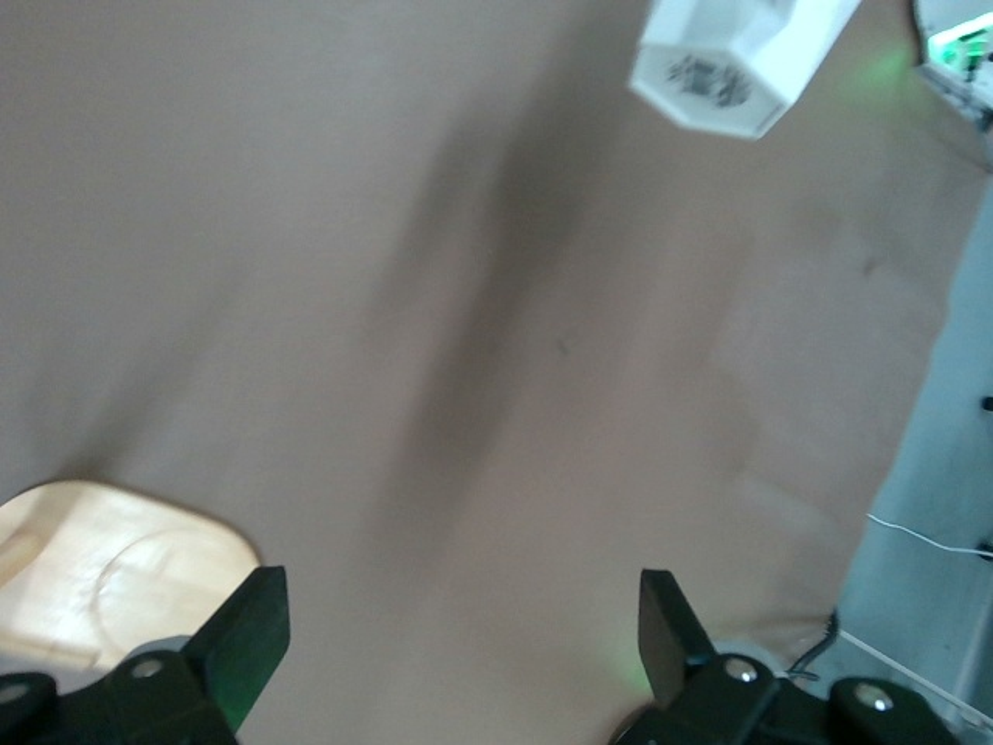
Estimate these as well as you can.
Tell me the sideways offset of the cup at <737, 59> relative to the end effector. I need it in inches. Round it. right 5
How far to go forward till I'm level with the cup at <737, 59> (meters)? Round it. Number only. 0.18
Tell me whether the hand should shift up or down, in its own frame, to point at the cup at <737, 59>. up
